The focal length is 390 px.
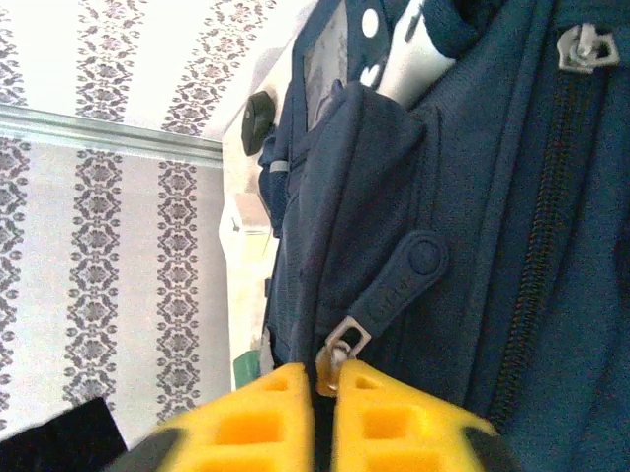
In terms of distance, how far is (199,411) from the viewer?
69 millimetres

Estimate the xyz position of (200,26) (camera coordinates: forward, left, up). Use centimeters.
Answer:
(48.6, 14.4, 26.3)

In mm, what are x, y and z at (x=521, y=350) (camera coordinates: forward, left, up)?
(109, -58, -32)

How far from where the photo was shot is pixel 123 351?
628mm

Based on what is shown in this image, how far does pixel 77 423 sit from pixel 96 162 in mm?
636

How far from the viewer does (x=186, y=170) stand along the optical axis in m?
0.758

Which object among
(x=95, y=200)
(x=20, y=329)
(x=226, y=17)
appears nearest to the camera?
(x=226, y=17)

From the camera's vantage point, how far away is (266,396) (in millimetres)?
74

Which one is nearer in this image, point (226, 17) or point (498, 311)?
point (498, 311)

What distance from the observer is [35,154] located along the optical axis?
62.8 cm

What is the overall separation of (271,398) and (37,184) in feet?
2.330

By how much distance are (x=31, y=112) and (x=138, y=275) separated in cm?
30.8

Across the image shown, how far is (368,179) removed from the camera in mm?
109

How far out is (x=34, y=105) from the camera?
0.608 m

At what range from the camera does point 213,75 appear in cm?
57.8

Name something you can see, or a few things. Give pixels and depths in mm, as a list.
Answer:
- metal zipper slider [335,355]: 96 mm

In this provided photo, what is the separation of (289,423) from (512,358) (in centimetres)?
7.5

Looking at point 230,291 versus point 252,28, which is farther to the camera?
point 230,291
